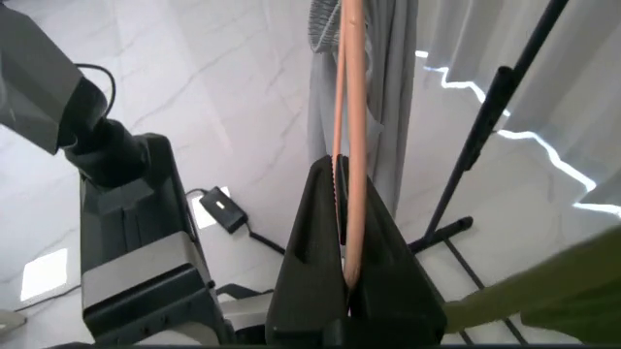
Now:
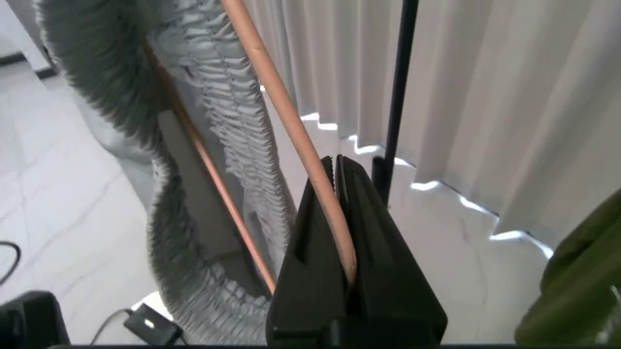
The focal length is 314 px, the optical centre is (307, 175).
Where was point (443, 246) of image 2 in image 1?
[520, 200]
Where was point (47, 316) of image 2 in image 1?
[164, 154]
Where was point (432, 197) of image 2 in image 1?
[520, 147]
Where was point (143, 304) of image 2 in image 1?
[216, 187]
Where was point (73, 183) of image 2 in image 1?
[161, 71]
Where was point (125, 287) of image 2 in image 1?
[200, 171]
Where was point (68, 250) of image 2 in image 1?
[155, 130]
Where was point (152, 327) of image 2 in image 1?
[222, 207]
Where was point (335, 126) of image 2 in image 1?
[427, 54]
